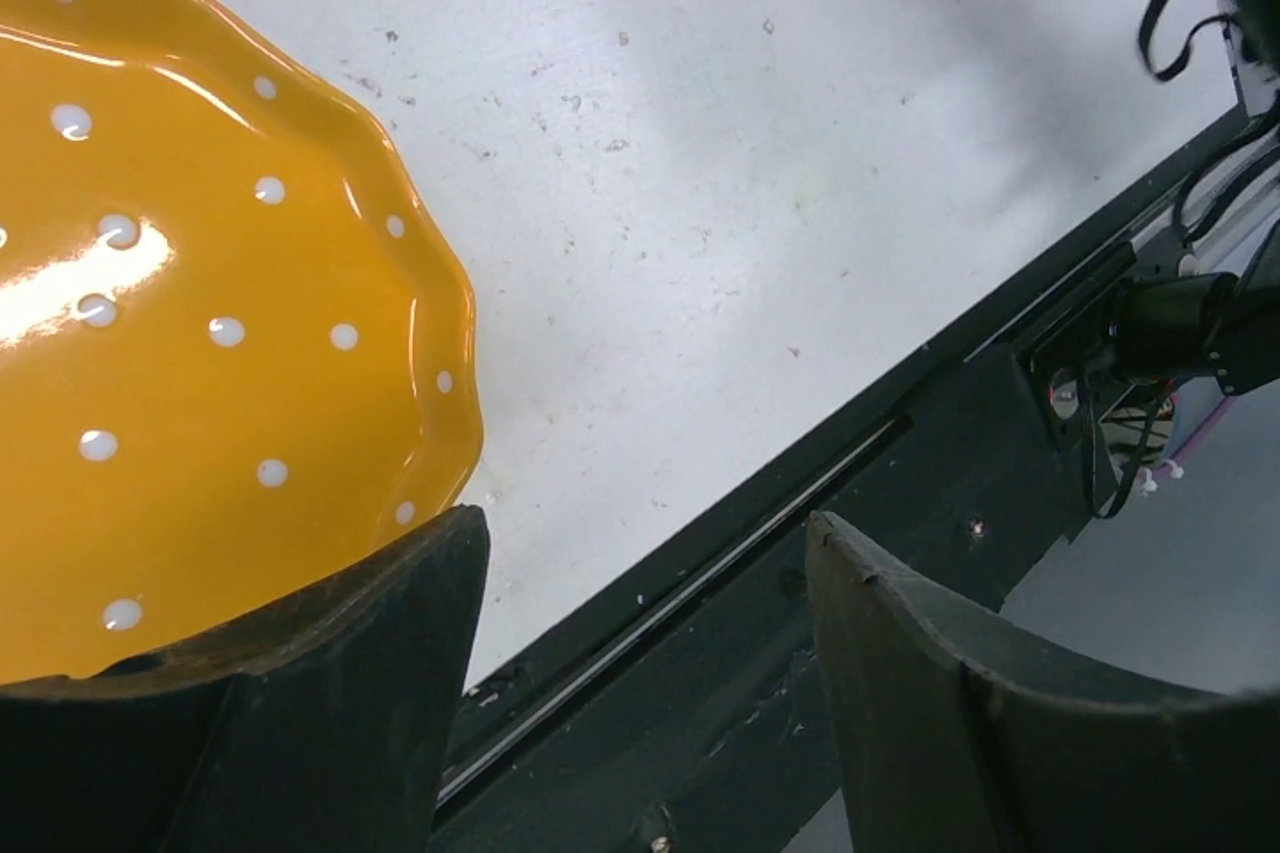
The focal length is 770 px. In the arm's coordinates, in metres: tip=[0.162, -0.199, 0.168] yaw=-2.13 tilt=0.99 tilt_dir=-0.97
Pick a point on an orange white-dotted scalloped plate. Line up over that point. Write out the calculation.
Orange white-dotted scalloped plate: pixel (201, 422)
Where the gripper would land: (437, 476)
Gap right in the picture ≈ -0.075 m
Gap up in the picture ≈ 0.019 m
Picture right, in the arm's axes = (cos(yaw), sin(yaw)) = (cos(-2.13), sin(-2.13)) = (-0.531, -0.848)
Picture up, in the arm's axes = (-sin(yaw), cos(yaw)) = (0.848, -0.531)
Move = gap right × picture right + gap up × picture up = -0.075 × (-0.531, -0.848) + 0.019 × (0.848, -0.531) = (0.056, 0.054) m
Target = tip + move = (0.162, -0.199) + (0.056, 0.054) = (0.218, -0.145) m
Length of the move = √(0.056² + 0.054²) = 0.078 m
Already lined up (within 0.02 m)? 0.078 ≥ 0.02, so no
